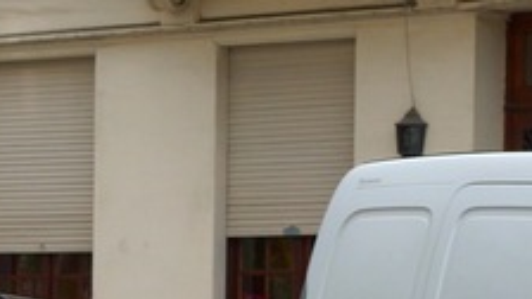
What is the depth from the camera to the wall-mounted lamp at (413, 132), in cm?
2537.5
